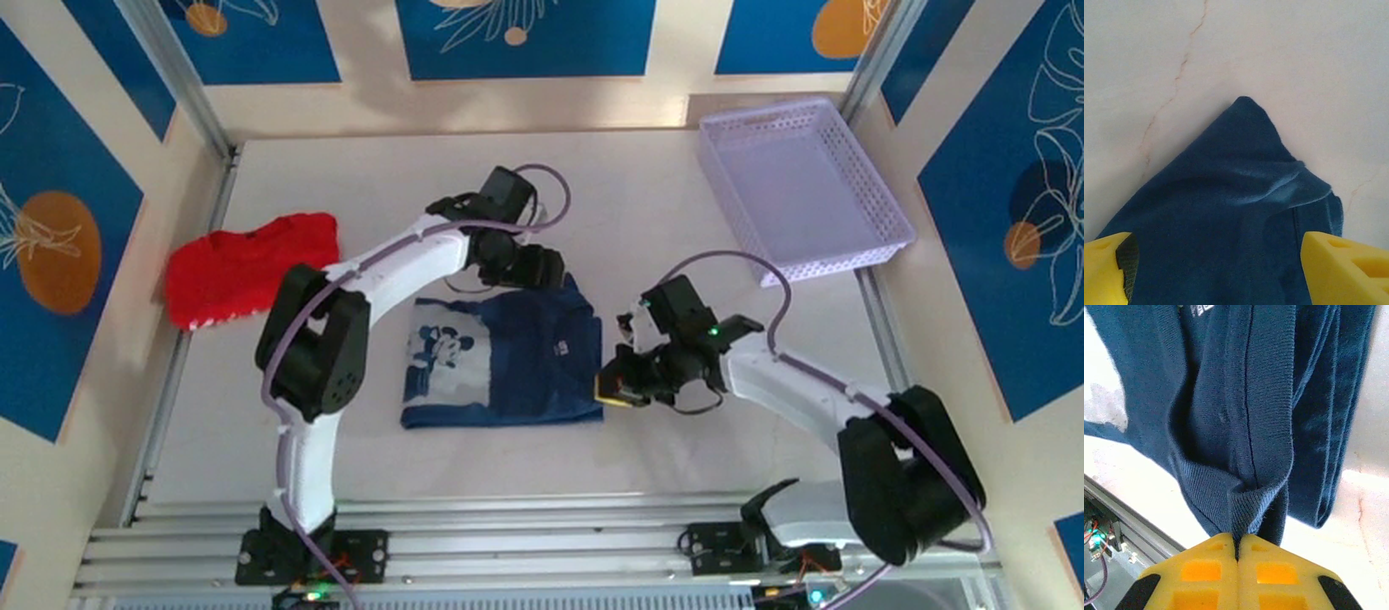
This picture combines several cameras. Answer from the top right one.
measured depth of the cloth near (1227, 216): 16 cm.
